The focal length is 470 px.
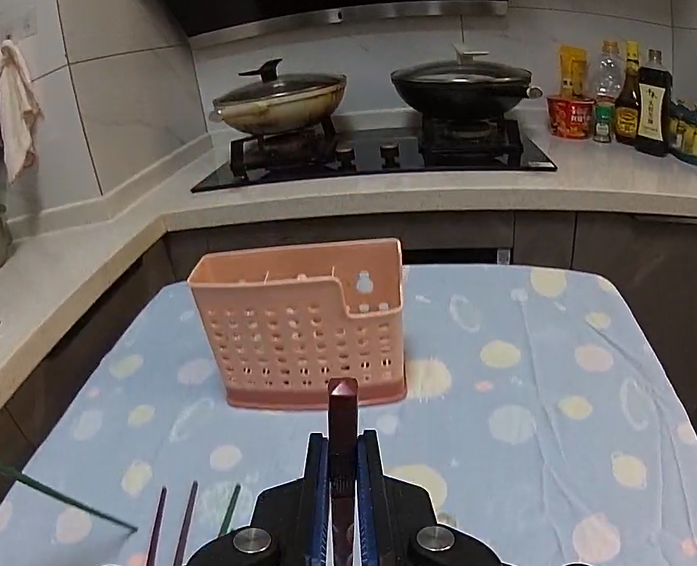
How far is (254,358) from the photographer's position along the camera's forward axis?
429mm

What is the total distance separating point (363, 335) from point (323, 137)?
819 millimetres

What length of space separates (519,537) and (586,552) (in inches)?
2.19

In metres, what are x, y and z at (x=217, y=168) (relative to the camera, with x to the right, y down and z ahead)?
(-0.332, -0.297, 1.146)

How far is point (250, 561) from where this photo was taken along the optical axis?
0.062 metres

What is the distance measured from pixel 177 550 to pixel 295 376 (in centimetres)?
19.4

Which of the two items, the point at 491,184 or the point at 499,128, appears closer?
the point at 491,184

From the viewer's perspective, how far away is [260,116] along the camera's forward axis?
97.3 cm

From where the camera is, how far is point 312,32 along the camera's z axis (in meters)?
1.210

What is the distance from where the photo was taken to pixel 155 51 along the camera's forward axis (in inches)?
42.11

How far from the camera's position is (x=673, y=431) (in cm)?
35.6

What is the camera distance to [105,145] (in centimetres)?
89.9

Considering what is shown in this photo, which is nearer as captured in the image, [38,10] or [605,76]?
[38,10]

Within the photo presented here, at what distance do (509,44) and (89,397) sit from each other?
1.297m

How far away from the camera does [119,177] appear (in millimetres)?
956

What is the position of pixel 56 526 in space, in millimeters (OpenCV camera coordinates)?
(-278, 221, 334)

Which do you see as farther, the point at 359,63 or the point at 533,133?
the point at 359,63
